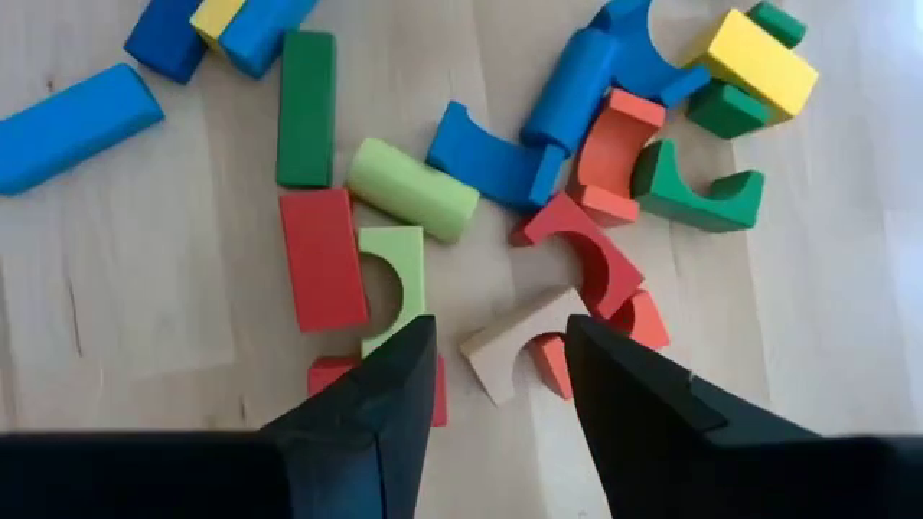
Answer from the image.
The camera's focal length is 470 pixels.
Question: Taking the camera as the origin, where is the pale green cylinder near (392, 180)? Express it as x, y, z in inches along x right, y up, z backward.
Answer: (-1.2, 1.4, -8.3)

